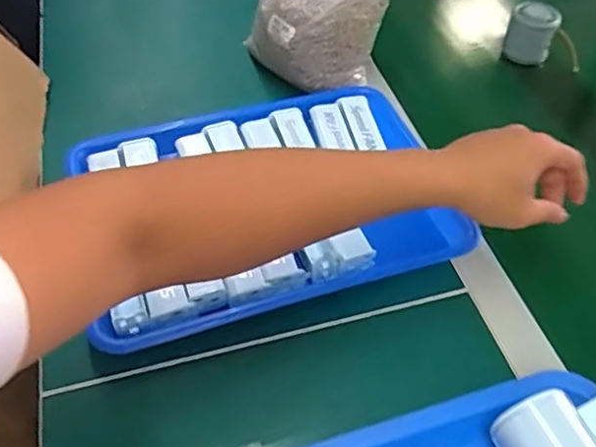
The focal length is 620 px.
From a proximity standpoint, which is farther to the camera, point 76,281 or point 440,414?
point 440,414

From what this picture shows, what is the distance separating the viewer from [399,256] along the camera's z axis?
0.520 metres

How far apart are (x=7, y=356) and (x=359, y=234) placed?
0.998ft

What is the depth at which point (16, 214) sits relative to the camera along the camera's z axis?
319 mm

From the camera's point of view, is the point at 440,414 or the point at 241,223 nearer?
the point at 241,223

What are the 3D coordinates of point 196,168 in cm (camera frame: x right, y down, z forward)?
(-5.9, -3.2, 36.3)

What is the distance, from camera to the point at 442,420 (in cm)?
41.8

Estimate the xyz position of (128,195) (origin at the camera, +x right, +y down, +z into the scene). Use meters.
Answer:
(-0.093, -0.015, 0.342)

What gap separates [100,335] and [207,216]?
0.167 meters

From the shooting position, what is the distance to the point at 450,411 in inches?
16.59

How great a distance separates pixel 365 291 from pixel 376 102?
270 mm

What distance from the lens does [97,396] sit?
46.2 cm

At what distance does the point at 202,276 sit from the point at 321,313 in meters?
0.144

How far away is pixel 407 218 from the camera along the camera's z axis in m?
0.531

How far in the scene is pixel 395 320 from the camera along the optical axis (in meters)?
0.513

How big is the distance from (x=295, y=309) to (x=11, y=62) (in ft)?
1.426

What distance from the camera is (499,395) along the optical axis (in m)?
0.425

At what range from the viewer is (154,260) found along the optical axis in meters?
0.354

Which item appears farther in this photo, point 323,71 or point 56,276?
point 323,71

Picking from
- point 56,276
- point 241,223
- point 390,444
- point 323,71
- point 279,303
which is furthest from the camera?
point 323,71

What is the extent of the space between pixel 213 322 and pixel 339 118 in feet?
0.894

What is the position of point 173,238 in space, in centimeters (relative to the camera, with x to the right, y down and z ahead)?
(-7.1, 0.9, 35.5)

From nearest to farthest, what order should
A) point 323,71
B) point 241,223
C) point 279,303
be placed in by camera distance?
point 241,223 < point 279,303 < point 323,71
